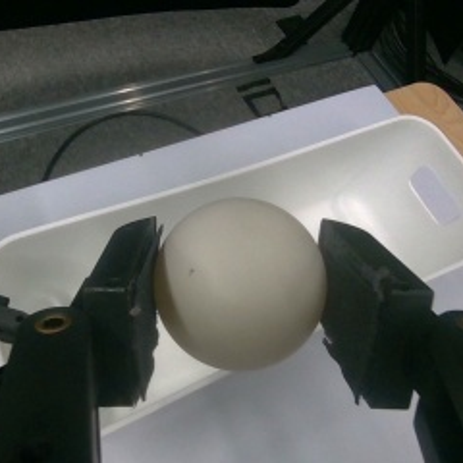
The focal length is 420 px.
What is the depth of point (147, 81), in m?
1.269
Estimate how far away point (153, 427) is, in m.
0.257
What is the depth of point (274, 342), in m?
0.083
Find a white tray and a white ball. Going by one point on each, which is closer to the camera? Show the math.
White tray: pixel (384, 178), depth ≈ 31.0 cm
White ball: pixel (240, 282), depth ≈ 8.0 cm
Compare the depths: 8.0 < 31.0
Closer to the camera: white ball
